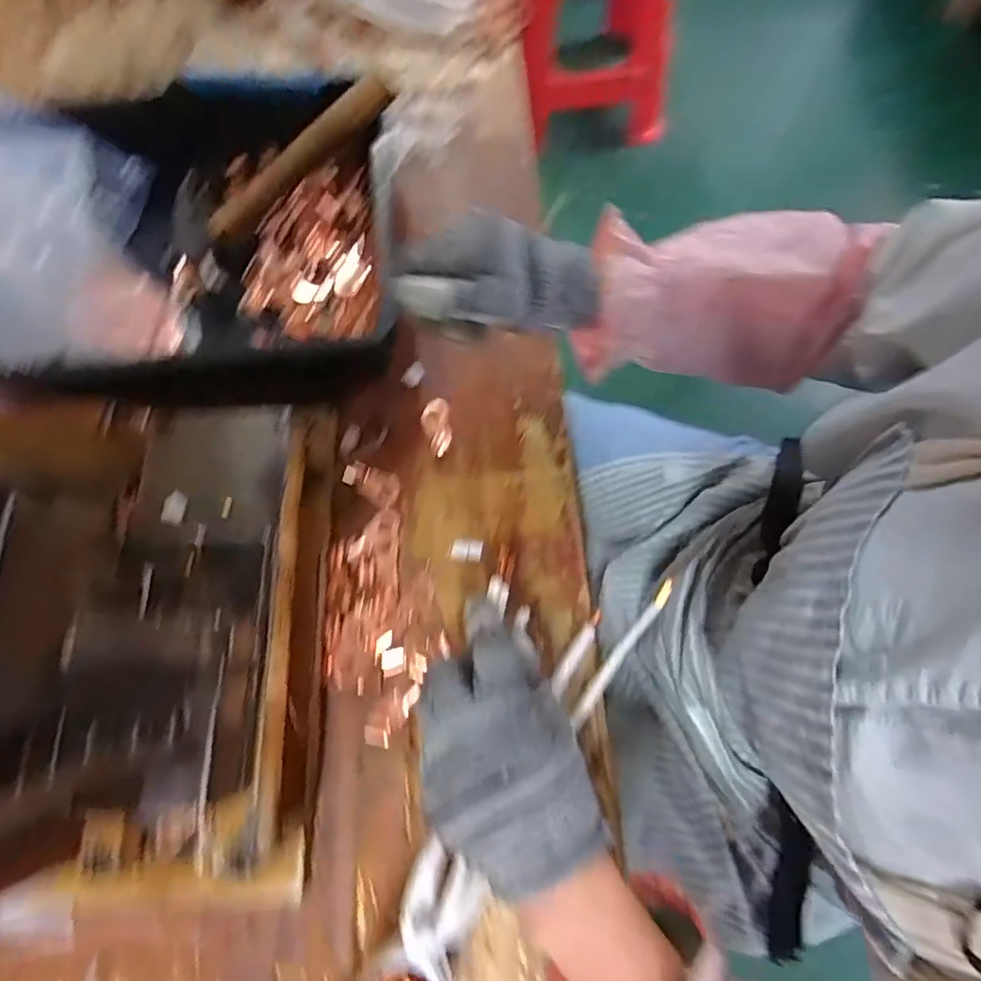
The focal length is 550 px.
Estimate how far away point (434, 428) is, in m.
0.41
